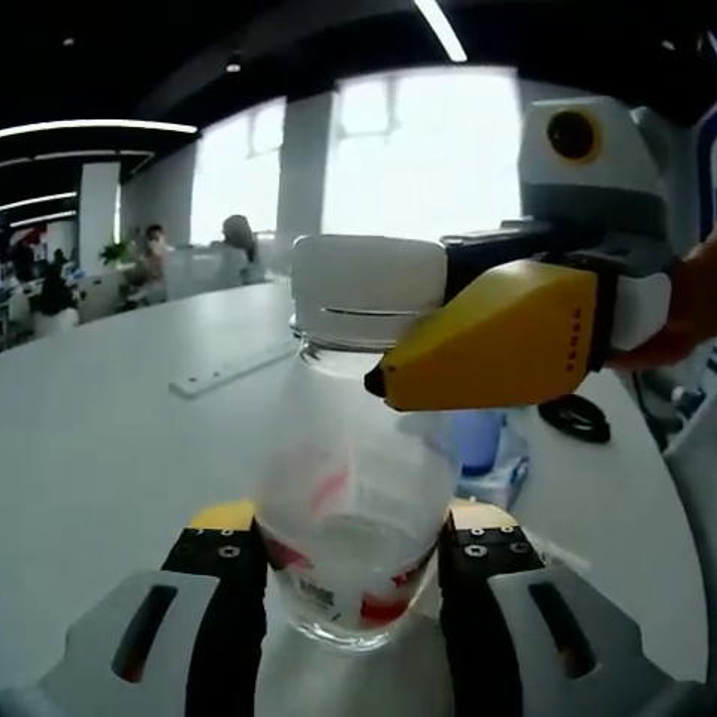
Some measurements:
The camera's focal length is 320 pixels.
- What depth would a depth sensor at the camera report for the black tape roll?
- Looks like 32.1 centimeters.
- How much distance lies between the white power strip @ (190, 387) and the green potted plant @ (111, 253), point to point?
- Approximately 329.7 centimeters.
